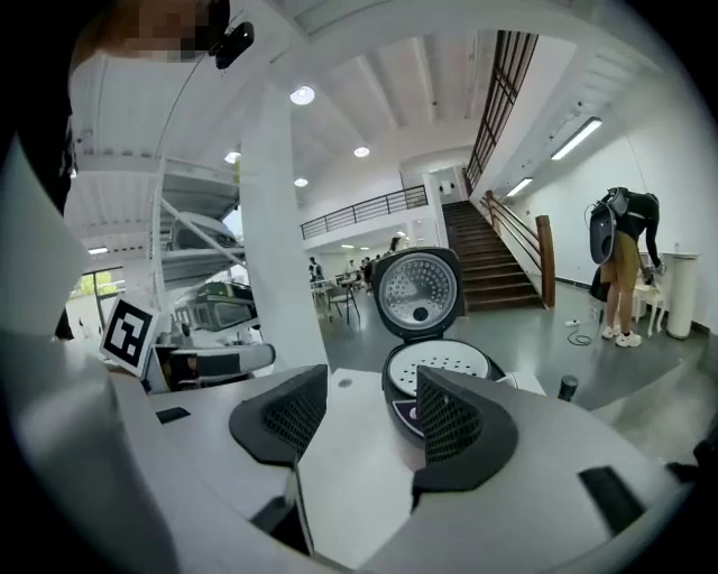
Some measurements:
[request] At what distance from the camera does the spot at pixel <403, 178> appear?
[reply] 17.6 feet
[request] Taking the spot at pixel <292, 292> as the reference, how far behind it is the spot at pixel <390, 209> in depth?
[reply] 16.3 feet
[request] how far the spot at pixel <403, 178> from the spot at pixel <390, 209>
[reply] 3.9 feet
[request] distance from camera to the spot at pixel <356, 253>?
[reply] 21.3 feet
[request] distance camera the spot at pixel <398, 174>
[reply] 17.4 feet
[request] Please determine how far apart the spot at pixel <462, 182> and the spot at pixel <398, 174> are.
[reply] 7.4 feet
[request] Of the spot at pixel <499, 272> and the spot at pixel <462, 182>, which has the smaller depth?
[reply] the spot at pixel <499, 272>
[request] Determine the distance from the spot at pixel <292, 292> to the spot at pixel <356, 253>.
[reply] 19.0 feet
